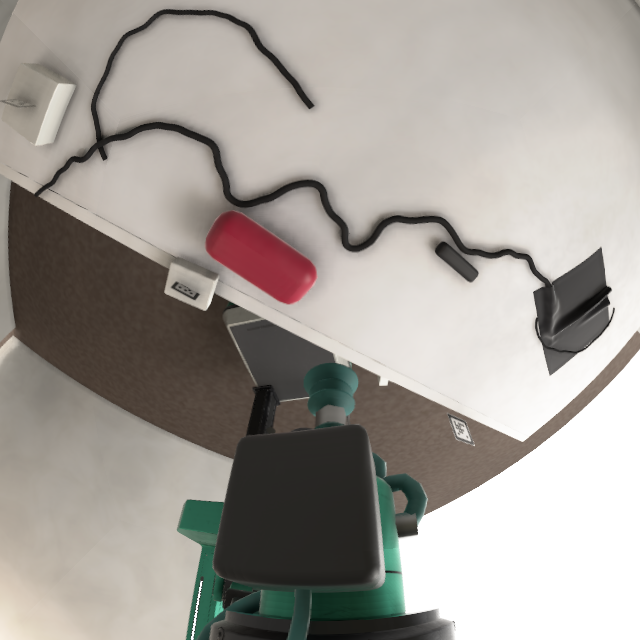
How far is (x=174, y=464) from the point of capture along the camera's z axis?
1.880 metres

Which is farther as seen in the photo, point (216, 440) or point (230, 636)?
point (216, 440)

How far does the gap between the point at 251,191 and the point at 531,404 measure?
92.9cm

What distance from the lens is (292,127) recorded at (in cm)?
37.7

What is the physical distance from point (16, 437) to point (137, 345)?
1276 mm

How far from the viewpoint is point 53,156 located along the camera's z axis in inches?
14.11

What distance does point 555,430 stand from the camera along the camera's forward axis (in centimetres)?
209.8

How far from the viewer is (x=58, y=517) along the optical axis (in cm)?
103.9

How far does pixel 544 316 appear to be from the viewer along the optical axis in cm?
54.5

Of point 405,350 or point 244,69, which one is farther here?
point 405,350

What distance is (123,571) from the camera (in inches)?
41.86

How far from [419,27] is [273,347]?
3.791 feet

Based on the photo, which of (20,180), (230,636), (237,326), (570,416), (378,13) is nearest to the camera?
(230,636)

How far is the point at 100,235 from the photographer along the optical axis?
118.5cm

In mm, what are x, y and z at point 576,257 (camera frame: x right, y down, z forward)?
(558, -136, 464)

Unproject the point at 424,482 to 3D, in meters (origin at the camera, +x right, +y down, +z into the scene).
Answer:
(1.009, 1.569, 2.443)

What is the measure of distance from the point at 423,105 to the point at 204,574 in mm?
1151

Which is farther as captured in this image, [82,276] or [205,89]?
[82,276]

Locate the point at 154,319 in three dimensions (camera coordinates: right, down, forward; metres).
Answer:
(-0.913, -0.003, 1.460)

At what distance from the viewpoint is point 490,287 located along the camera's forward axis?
515 millimetres

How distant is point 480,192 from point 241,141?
0.397 m

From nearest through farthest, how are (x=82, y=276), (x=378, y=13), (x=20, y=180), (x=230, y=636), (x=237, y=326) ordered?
(x=230, y=636), (x=378, y=13), (x=20, y=180), (x=237, y=326), (x=82, y=276)

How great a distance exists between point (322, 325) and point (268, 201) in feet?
0.832
